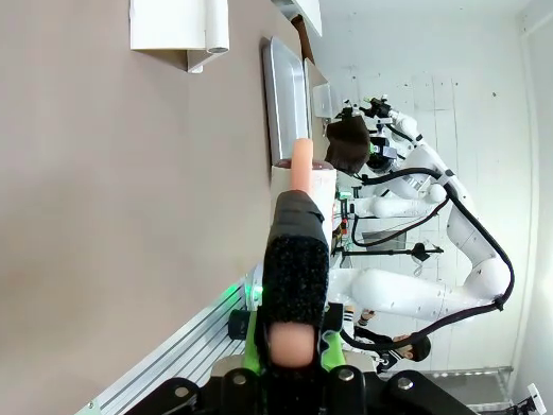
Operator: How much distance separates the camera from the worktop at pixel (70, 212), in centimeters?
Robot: Around 30.0 cm
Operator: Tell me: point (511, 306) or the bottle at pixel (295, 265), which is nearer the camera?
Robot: The bottle at pixel (295, 265)
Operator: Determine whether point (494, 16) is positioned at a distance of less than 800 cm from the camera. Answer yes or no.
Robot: Yes
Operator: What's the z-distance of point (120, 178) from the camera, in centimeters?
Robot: Around 36.6 cm
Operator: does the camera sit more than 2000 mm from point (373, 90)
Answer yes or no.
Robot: Yes
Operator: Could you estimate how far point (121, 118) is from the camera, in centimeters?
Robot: Around 36.7 cm
